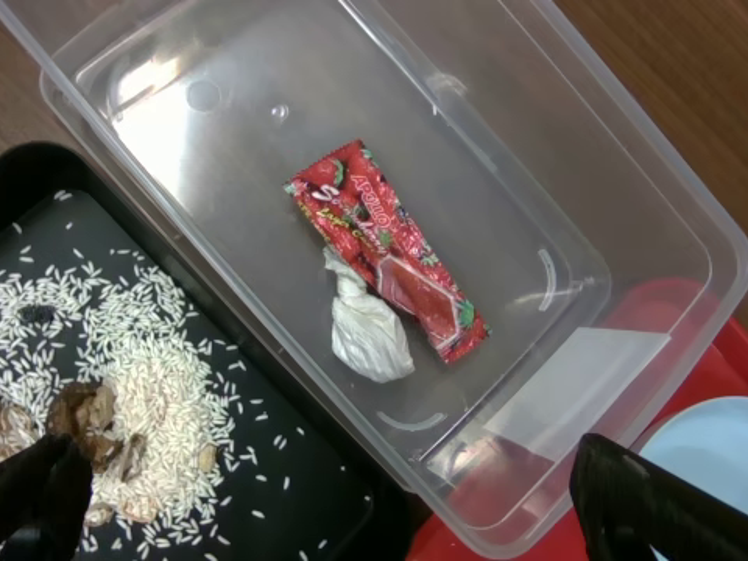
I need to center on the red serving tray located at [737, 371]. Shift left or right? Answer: right
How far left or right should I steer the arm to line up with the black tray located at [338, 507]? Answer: right: 0.004 meters
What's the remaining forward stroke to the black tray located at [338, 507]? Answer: approx. 0.123 meters
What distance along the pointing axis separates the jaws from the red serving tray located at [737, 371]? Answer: approx. 0.200 meters
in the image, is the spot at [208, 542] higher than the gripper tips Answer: no
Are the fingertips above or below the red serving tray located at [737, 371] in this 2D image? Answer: below
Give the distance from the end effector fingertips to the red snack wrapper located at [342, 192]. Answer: approx. 0.202 meters
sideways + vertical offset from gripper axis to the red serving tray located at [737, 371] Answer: right: 0.268 meters, down: 0.126 meters
